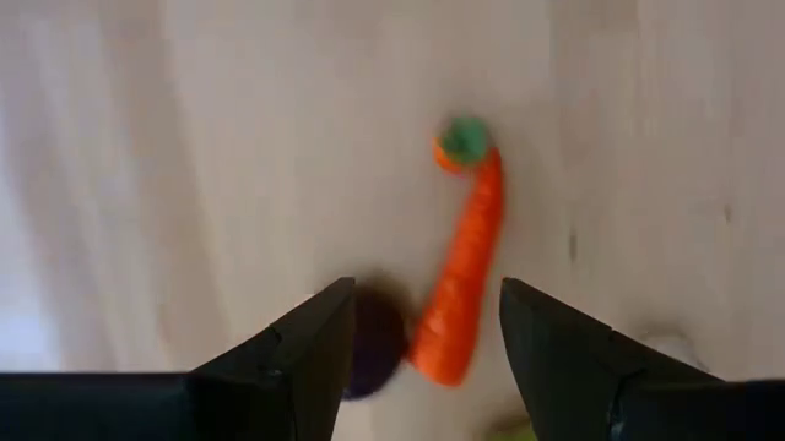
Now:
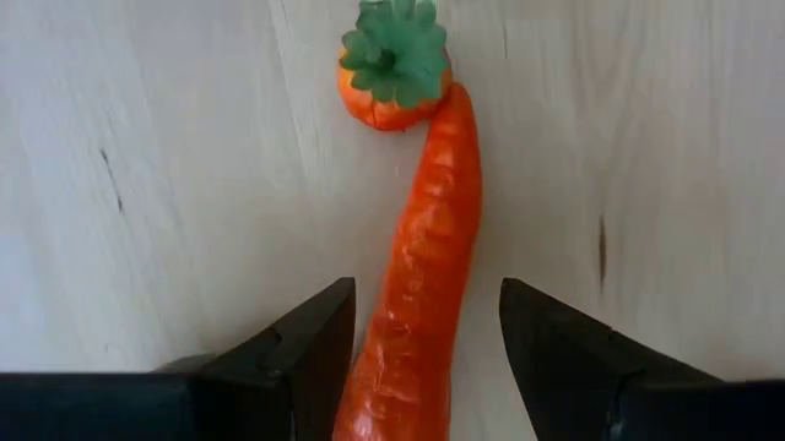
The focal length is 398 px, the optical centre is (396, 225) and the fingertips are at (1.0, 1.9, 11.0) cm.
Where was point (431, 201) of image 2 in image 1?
[477, 213]
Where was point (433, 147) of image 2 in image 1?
[479, 185]
